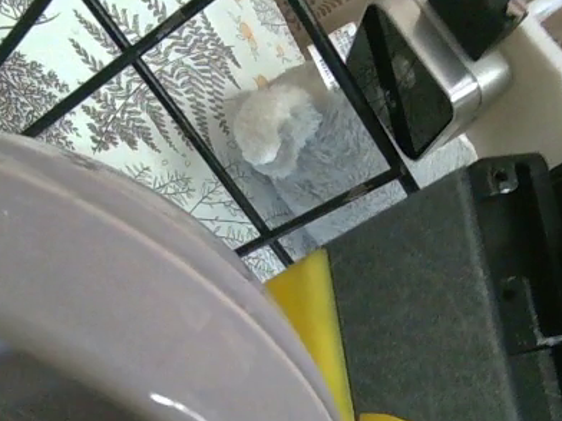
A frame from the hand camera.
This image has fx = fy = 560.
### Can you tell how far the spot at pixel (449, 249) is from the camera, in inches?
4.3 in

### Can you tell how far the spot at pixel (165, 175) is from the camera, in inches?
10.8 in

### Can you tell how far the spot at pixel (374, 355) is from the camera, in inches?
4.1 in

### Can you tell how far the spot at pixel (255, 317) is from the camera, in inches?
2.6 in

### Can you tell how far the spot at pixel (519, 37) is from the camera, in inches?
5.7 in

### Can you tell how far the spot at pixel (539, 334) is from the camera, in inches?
4.5 in

